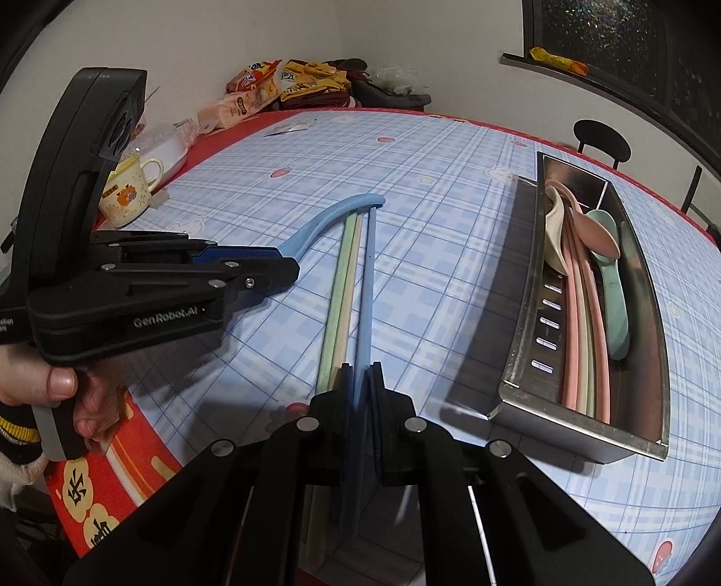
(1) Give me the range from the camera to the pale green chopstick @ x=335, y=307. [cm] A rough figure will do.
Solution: 16 centimeters
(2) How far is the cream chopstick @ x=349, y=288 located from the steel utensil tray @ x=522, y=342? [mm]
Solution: 106 millimeters
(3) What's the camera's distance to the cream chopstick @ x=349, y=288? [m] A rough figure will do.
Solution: 0.17 meters
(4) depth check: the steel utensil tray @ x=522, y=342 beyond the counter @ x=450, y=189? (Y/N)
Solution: N
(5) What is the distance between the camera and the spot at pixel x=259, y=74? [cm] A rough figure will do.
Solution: 58 centimeters
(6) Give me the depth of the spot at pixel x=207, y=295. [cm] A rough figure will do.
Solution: 9 centimeters
